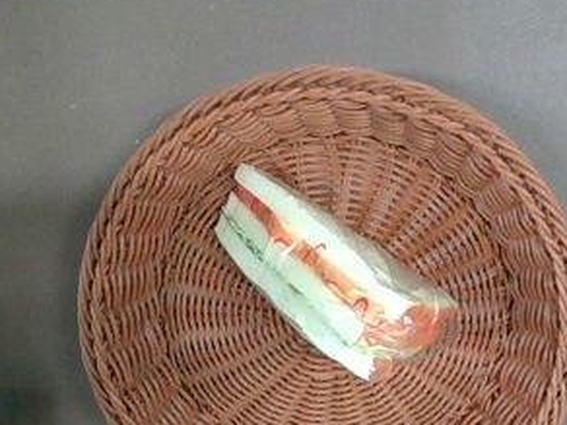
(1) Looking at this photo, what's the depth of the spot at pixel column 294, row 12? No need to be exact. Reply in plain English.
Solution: Relative to the camera, the spot at pixel column 294, row 12 sits at a depth of 0.46 m.
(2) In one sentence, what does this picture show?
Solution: A wrapped sandwich lies in a round brown woven basket on a plain grey surface, seen from above.
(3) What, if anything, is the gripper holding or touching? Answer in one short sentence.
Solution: No gripper is visible in the photo, and nothing is seen being held.
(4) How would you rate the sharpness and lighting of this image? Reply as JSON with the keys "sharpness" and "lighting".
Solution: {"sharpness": "slightly soft", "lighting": "adequate and fairly even"}
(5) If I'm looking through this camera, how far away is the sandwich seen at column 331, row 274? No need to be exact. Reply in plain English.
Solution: The estimated depth of the sandwich seen at column 331, row 274 from the camera is 0.37 m.
